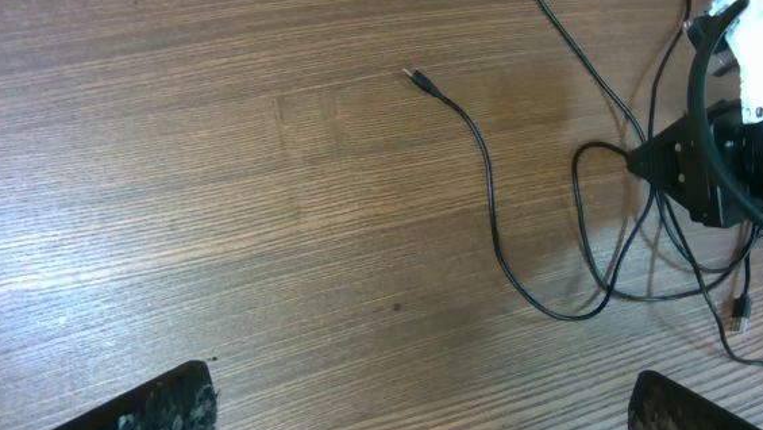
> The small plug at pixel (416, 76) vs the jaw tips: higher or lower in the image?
Higher.
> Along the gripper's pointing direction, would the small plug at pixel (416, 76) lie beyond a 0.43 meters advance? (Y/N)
N.
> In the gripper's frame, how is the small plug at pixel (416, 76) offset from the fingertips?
0.008 meters left, then 0.035 meters up, then 0.265 meters forward.
